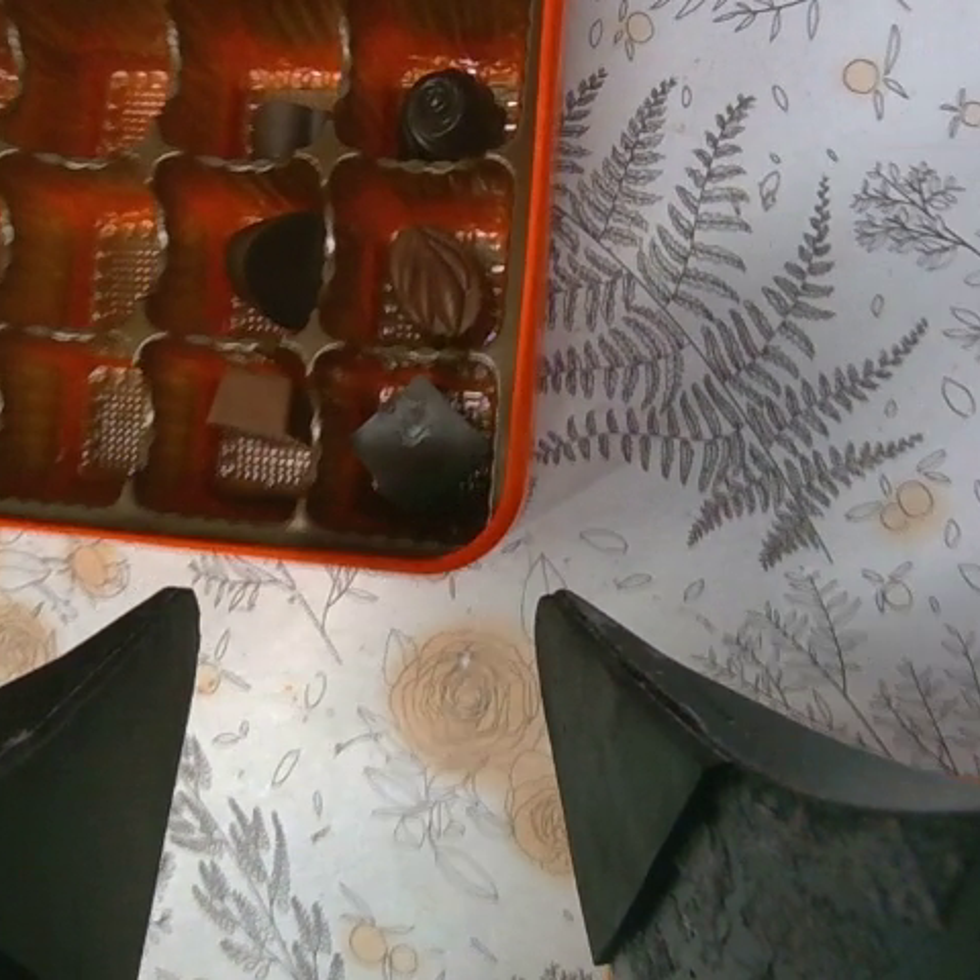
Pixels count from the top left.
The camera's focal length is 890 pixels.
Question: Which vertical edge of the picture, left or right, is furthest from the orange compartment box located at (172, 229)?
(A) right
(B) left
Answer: A

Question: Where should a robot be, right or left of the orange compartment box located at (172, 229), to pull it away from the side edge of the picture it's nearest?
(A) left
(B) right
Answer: B

